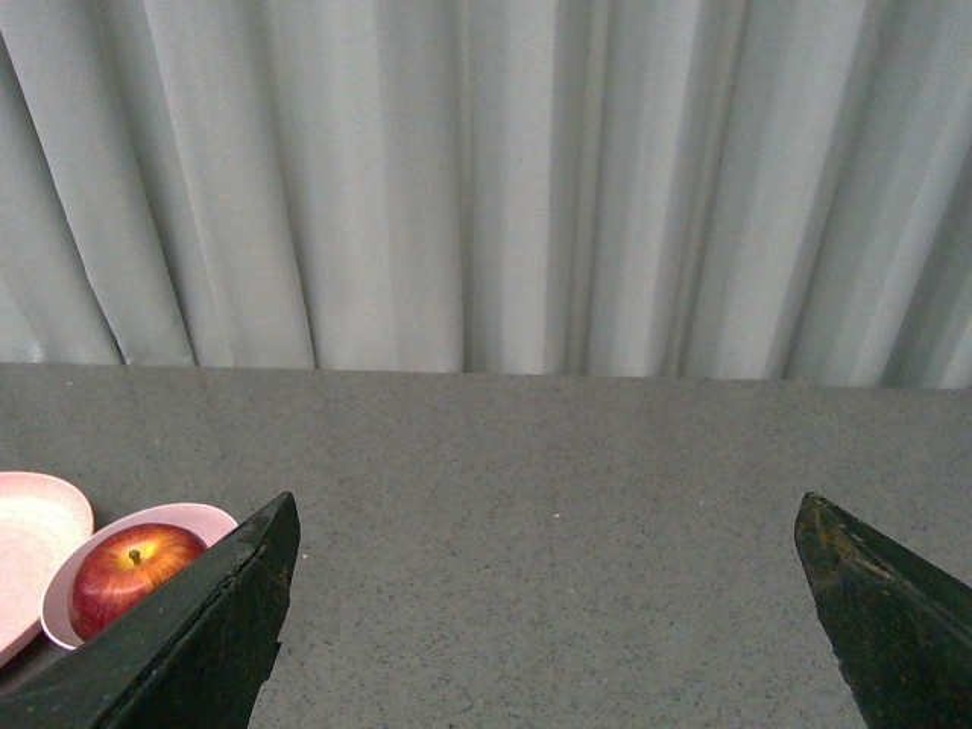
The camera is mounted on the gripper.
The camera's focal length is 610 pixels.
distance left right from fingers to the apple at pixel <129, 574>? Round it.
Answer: left: 9 inches
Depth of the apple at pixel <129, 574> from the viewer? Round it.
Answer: 14 inches
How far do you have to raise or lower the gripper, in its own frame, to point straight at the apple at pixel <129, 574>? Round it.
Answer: down: 9 inches
